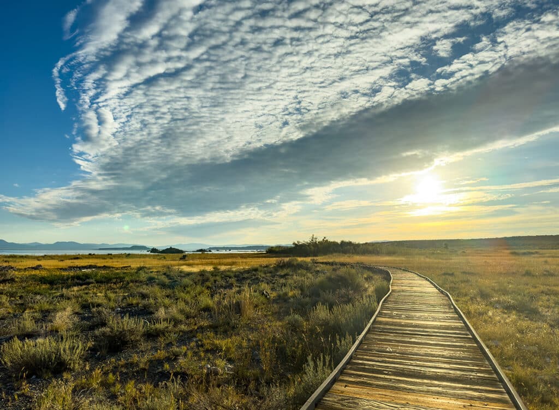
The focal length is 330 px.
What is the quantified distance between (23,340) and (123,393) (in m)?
6.43

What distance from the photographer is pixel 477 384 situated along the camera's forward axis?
568 centimetres

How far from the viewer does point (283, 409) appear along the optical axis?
564 centimetres

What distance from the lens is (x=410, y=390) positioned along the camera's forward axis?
547cm

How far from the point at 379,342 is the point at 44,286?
2594cm

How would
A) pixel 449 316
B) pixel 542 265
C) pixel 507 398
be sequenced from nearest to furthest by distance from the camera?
pixel 507 398
pixel 449 316
pixel 542 265

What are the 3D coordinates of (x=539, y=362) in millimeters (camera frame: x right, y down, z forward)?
(6634, 4018, 8383)

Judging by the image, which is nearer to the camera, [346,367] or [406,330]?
[346,367]

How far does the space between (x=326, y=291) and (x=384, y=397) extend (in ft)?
44.5

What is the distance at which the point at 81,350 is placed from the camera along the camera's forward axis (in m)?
9.57

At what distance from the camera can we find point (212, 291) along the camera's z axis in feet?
72.6

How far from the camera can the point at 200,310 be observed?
639 inches

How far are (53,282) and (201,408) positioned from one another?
27420mm

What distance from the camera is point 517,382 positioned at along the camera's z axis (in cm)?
720

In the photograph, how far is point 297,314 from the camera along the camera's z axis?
1431cm

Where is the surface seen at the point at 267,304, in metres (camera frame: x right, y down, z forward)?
(-0.67, 5.39, 17.78)

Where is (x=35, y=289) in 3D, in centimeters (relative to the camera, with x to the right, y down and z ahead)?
(-1657, 571, 2230)

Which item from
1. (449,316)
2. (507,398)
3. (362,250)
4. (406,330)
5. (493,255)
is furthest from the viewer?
(362,250)

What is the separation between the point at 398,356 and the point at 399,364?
563 millimetres

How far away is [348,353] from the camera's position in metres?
6.95

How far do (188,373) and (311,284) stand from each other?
14.3 meters

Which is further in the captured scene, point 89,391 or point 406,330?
point 406,330

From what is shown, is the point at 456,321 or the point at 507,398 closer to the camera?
the point at 507,398
